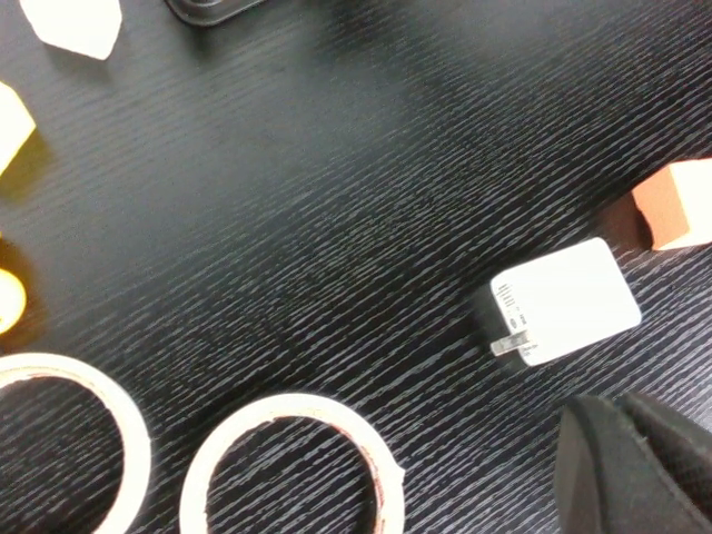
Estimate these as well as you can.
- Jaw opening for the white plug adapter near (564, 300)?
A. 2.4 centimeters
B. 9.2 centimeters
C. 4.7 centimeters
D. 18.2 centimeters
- C.
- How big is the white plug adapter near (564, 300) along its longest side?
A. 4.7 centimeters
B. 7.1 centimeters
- B.
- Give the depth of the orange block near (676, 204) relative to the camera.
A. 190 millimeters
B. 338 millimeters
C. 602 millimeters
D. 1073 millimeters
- B.
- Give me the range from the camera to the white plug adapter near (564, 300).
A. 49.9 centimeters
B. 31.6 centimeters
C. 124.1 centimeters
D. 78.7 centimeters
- B.
